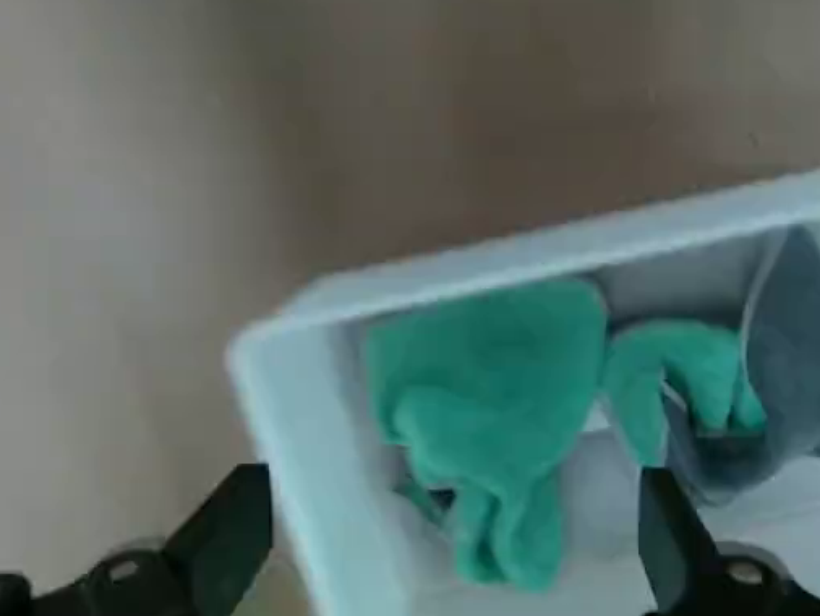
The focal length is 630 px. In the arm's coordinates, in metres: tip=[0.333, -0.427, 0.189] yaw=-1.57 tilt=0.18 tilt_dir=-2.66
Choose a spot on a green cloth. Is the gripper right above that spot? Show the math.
Green cloth: at (696, 355)
Where the gripper would land: (452, 266)
Error right in the picture ~ 0.129 m
Error up in the picture ~ -0.047 m
Picture right, in the arm's axes = (cos(yaw), sin(yaw)) = (cos(-1.57), sin(-1.57)) = (0.001, -1.000)
Picture up, in the arm's axes = (-sin(yaw), cos(yaw)) = (1.000, 0.001)
Move = error right * picture right + error up * picture up = 0.129 * (0.001, -1.000) + (-0.047) * (1.000, 0.001) = (-0.047, -0.129) m
Target = tip + move = (0.333, -0.427) + (-0.047, -0.129) = (0.286, -0.556) m
Length of the move = sqrt((-0.047)**2 + (-0.129)**2) = 0.137 m
Lined up (within 0.02 m)? 0.137 >= 0.02, so no
